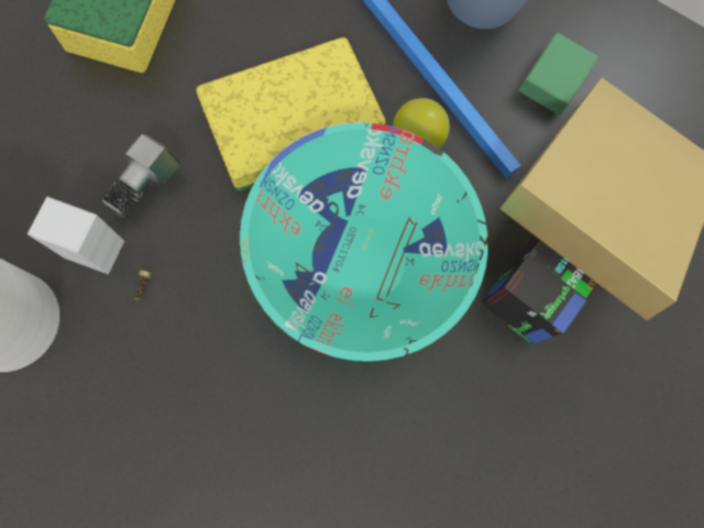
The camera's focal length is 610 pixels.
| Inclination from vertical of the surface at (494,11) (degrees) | 7° |
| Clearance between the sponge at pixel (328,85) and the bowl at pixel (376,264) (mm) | 23 mm |
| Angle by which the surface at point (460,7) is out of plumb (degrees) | 10° |
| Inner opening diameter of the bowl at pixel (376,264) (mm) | 139 mm |
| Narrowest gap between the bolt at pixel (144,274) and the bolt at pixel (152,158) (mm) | 37 mm |
